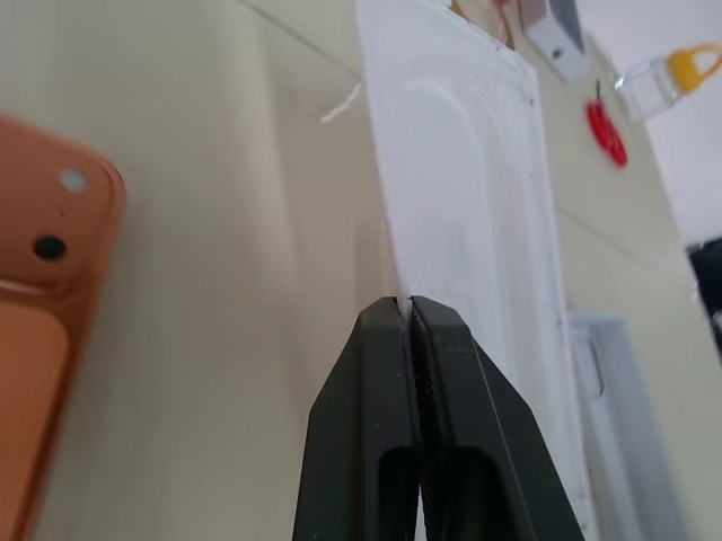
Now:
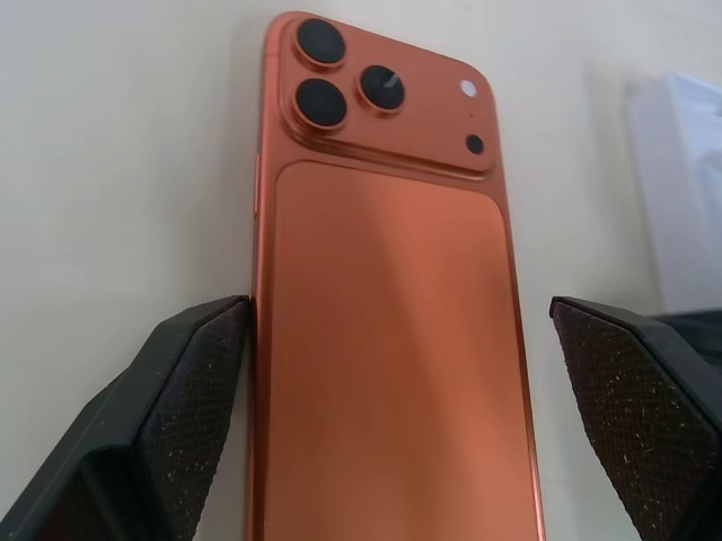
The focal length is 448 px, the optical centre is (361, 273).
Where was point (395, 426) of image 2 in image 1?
out of view
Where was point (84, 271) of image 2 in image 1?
out of view
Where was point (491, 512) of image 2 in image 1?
out of view
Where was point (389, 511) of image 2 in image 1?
out of view
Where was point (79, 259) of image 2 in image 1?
out of view
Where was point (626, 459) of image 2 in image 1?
on the gripper
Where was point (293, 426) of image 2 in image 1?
out of view
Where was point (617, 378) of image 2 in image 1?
on the gripper
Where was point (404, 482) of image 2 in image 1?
out of view
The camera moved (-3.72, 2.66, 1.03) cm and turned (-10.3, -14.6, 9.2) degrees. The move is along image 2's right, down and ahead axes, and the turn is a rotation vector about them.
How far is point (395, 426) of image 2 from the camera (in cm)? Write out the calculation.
Same point in image 1: out of view, so can't triangulate
Depth ≈ 10.0 cm
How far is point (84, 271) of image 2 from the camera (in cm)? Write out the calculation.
Same point in image 1: out of view, so can't triangulate
Depth ≈ 9.1 cm
